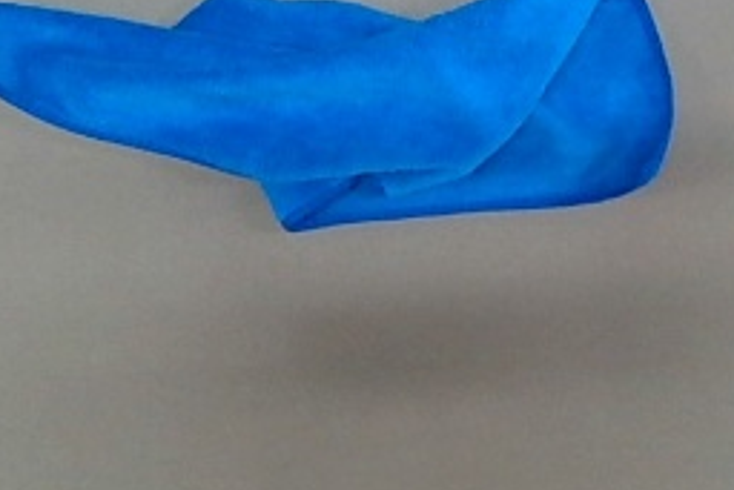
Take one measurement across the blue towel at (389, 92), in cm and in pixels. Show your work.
Actual size ≈ 28.2 cm
Endpoints: (63, 127), (664, 63)
Size in pixels = √((664 - 63)² + (127 - 63)²) = 604 px
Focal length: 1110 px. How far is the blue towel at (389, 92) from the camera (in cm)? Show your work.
Depth = focal length · actual size / size in pixels = 1110 · 28.2 / 604 = 51.8 cm
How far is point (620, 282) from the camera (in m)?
0.547
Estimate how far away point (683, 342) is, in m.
0.551
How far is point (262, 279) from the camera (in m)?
0.546
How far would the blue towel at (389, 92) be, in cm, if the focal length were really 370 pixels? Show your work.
Depth = focal length · actual size / size in pixels = 370 · 28.2 / 604 = 17.3 cm
